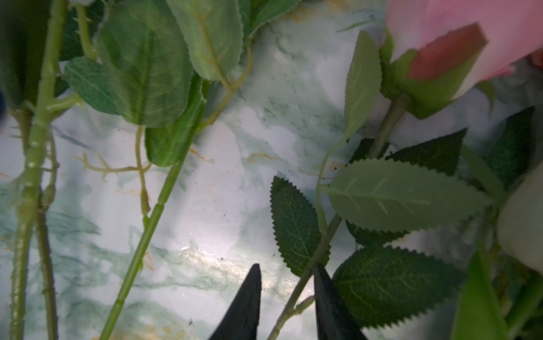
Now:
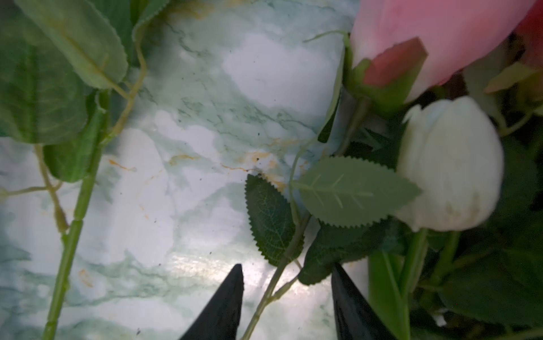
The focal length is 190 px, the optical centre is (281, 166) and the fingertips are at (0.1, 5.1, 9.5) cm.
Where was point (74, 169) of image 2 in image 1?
[167, 154]
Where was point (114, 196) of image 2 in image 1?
[189, 184]
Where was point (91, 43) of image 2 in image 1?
[220, 36]
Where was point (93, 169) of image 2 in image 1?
[183, 157]
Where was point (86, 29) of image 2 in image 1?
[223, 22]
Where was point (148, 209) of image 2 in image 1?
[219, 202]
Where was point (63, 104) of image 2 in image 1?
[167, 90]
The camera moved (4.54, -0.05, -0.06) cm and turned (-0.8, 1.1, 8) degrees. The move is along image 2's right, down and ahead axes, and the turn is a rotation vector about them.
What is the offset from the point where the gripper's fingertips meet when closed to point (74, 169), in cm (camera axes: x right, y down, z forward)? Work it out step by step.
Same point in image 1: (167, 154)
Lens distortion: small
With the camera's turn undone = (167, 154) rotated by (0.8, -1.1, -8) degrees = (161, 168)
Parallax in x = 161 - 74 = 87 px
Pixels from centre = 161 - 281 = -120 px
Depth = (focal length * move right - pixels from centre * move ahead) / parallax = (190 * 4.54 - (-120) * (-0.06)) / 87 = (862.6 - 7.2) / 87 = 855.4 / 87 = 9.8 cm
Right of the camera = (x - centre x) * depth / focal length = (74 - 281) * 9.8 / 190 = -10.7 cm
Down from the camera = (y - centre y) * depth / focal length = (169 - 166) * 9.8 / 190 = 0.2 cm
From the fingertips = (right, down, depth) - fingertips = (-10.7, 0.2, 9.8) - (0.1, 5.1, 9.5) = (-10.8, -4.9, 0.3) cm
Between the fingers? no
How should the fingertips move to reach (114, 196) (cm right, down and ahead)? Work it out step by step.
Same point in image 1: (189, 184)
Lens distortion: small
With the camera's turn undone = (189, 184) rotated by (0.8, -1.1, -8) degrees = (188, 194)
Parallax in x = 188 - 114 = 74 px
Pixels from centre = 188 - 281 = -93 px
Depth = (focal length * move right - pixels from centre * move ahead) / parallax = (190 * 4.54 - (-93) * (-0.06)) / 74 = (862.6 - 5.58) / 74 = 857.02 / 74 = 11.6 cm
Right of the camera: about -10.3 cm
Down from the camera: about 1.7 cm
From the fingertips = (right, down, depth) - fingertips = (-10.3, 1.7, 11.6) - (0.1, 5.1, 9.5) = (-10.4, -3.4, 2.1) cm
Between the fingers? no
